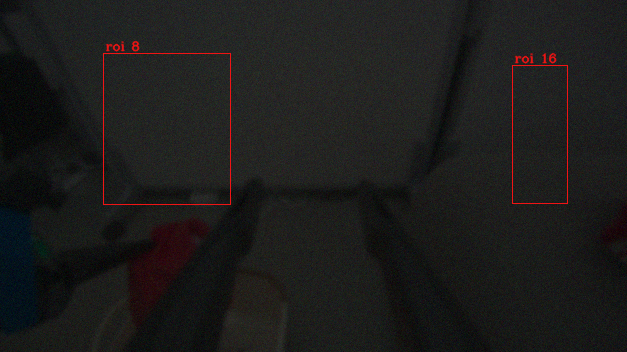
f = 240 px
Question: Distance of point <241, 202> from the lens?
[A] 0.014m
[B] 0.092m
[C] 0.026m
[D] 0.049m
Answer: B

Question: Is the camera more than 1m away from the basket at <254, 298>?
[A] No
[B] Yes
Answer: A

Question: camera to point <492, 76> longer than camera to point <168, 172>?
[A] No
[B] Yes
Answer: A

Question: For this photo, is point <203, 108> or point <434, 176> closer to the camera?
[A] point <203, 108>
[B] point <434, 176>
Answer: B

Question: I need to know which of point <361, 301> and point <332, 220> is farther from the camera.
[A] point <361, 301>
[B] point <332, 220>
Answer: B

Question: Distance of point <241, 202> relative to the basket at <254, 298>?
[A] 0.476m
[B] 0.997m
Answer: A

